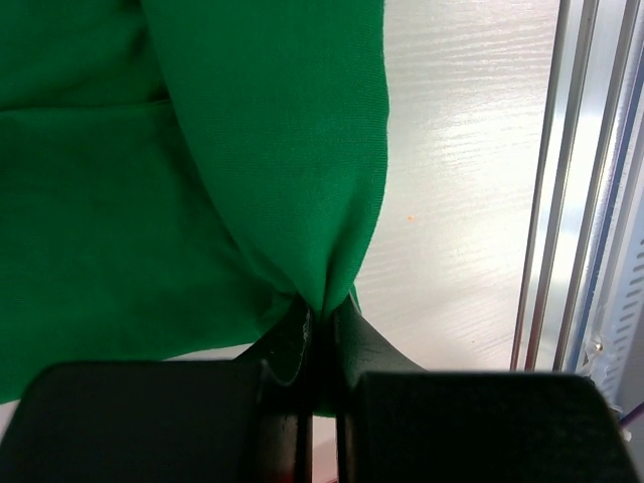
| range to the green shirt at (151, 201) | 14.5 centimetres |
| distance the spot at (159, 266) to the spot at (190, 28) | 8.6 centimetres |
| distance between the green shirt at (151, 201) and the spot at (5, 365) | 8.0 centimetres |
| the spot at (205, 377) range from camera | 3.4 centimetres |
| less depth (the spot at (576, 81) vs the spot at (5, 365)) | the spot at (5, 365) |
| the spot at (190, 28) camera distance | 11.4 centimetres |
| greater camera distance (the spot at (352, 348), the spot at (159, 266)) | the spot at (159, 266) |
